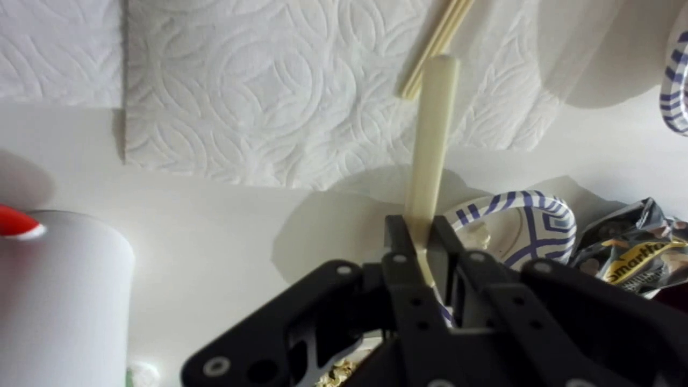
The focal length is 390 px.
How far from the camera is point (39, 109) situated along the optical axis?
184 mm

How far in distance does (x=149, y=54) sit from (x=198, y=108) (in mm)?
32

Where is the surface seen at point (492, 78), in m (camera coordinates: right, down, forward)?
(0.087, -0.070, 0.234)

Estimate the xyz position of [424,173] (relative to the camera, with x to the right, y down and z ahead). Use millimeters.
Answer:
(30, -9, 150)

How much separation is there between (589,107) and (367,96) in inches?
6.41

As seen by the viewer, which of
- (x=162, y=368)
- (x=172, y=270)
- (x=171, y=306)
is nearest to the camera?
(x=172, y=270)

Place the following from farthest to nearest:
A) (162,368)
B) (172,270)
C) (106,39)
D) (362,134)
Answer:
1. (162,368)
2. (172,270)
3. (362,134)
4. (106,39)

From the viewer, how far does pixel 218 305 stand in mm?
305

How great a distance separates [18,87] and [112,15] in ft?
0.18

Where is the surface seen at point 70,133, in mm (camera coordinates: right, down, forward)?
(-136, -31, 194)

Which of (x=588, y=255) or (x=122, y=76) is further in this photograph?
(x=588, y=255)

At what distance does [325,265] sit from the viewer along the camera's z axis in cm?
12.3

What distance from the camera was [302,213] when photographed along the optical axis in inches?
10.47

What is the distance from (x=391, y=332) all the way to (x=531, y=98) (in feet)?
0.68

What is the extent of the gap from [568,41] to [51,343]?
11.98 inches

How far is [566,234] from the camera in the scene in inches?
11.76

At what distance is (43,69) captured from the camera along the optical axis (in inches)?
6.83

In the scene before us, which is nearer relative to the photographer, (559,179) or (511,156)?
(511,156)

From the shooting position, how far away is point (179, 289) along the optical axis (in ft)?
0.93

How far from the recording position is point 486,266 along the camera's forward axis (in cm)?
12.3

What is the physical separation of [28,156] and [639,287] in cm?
51.1

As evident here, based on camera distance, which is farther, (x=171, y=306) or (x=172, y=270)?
(x=171, y=306)

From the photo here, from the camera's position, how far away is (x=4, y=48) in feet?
0.54
